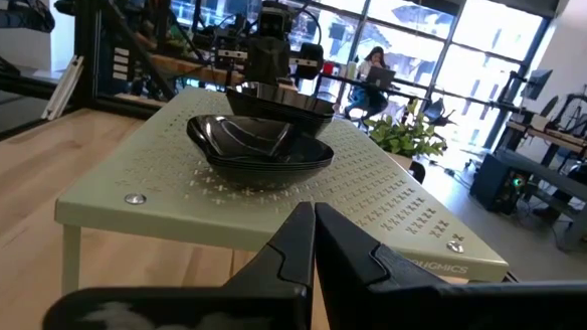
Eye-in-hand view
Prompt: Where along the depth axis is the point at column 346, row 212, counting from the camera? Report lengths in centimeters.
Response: Roughly 19 cm.

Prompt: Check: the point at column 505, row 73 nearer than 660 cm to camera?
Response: Yep.

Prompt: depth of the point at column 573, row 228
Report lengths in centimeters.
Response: Roughly 291 cm.

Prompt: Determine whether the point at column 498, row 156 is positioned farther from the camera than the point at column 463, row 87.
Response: Nope.

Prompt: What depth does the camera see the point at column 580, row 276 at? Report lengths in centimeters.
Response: Roughly 243 cm.

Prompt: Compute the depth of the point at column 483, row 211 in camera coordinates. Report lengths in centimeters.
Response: Roughly 327 cm.

